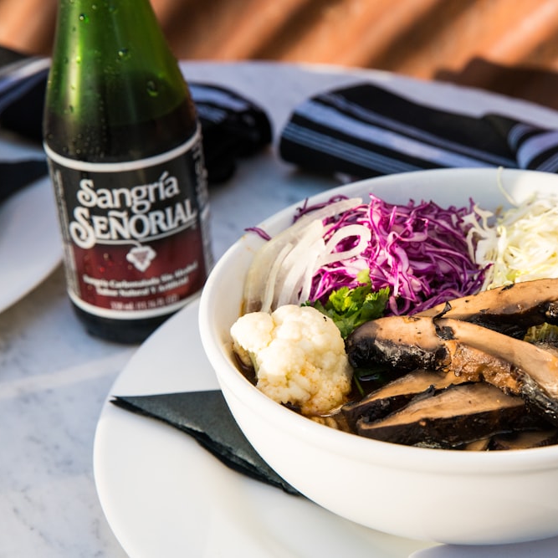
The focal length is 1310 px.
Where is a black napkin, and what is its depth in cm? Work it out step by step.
Pixel: (207, 428)
Opposite edges: (118, 396), (297, 492)
Size in the image = √((297 − 118)² + (492 − 396)²) = 203 px
True size ≈ 7.0 cm
Distance from the camera = focal length × true size ÷ size in the image = 1310 × 7.0 ÷ 203 = 45.2 cm
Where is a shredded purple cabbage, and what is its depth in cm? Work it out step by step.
Pixel: (405, 254)
Opposite edges: (323, 266), (485, 268)
Size in the image = √((485 − 323)² + (268 − 266)²) = 162 px
True size ≈ 6.1 cm
Distance from the camera = focal length × true size ÷ size in the image = 1310 × 6.1 ÷ 162 = 49.3 cm
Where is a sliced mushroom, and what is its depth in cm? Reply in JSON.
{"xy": [492, 366], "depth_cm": 40.8}
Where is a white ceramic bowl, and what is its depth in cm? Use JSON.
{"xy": [458, 474], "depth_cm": 37.3}
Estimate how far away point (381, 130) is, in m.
0.64
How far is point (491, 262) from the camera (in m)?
0.49
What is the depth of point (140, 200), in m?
0.50
